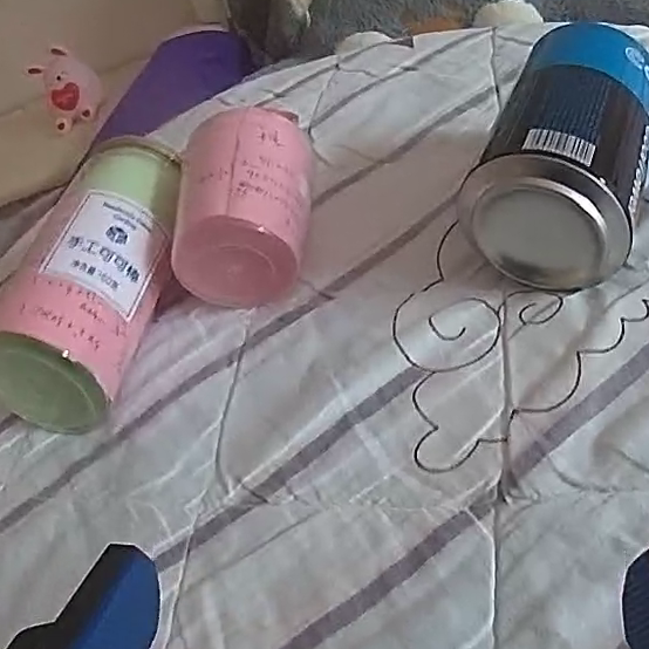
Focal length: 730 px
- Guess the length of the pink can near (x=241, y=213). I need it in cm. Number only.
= 9.0
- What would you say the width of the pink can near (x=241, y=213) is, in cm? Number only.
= 5.7
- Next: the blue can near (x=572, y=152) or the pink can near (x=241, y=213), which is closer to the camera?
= blue can
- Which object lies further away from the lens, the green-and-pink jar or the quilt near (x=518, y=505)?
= green-and-pink jar
